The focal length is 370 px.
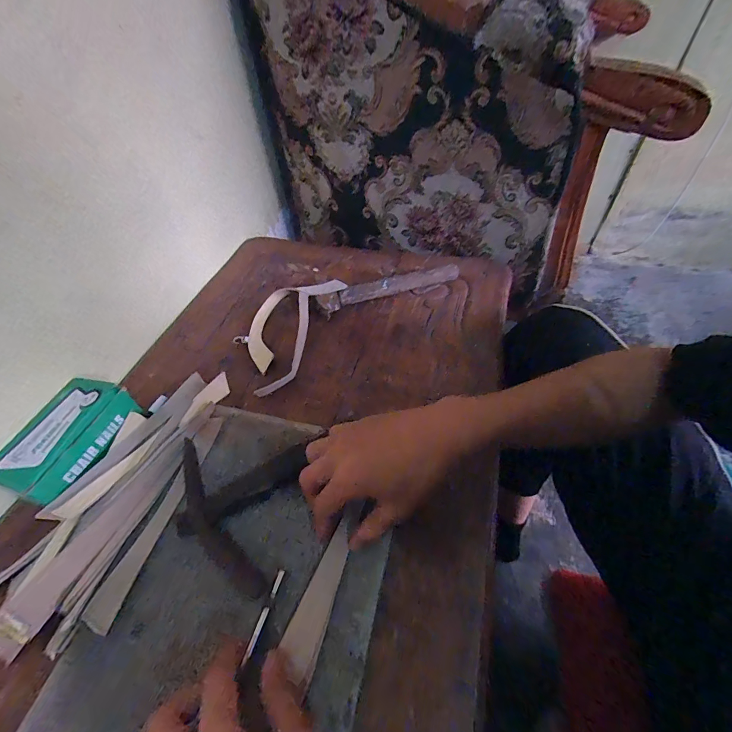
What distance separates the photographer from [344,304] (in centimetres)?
52.7

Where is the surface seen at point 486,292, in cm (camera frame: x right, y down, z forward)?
(17.4, -10.7, 54.1)

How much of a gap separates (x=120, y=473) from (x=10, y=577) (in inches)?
4.04

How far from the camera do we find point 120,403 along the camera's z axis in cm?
39.8

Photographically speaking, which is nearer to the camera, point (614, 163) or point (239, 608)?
point (239, 608)

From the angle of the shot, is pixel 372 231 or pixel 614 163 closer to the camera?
pixel 372 231

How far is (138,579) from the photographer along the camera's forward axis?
0.971 feet

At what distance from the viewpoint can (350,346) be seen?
478 millimetres

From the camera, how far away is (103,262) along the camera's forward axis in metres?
0.433

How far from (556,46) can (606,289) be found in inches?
37.53

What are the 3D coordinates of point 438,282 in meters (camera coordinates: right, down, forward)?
(0.107, -0.122, 0.546)

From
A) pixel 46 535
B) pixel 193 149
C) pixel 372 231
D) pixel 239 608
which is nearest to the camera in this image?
pixel 239 608

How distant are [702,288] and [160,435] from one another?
1.469 metres

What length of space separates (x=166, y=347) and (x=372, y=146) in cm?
40.9

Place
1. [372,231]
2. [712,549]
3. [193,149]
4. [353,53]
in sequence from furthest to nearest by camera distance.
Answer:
[372,231], [193,149], [353,53], [712,549]

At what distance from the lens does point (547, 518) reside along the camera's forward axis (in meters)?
0.719

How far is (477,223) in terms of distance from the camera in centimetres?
56.1

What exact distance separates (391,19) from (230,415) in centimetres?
49.2

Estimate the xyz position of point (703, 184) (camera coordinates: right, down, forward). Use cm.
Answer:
(94.2, -50.6, 104.1)

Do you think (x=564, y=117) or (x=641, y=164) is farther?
(x=641, y=164)

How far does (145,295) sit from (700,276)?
1.491 metres

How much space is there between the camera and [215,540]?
0.309 meters

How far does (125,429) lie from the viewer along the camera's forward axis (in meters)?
0.390
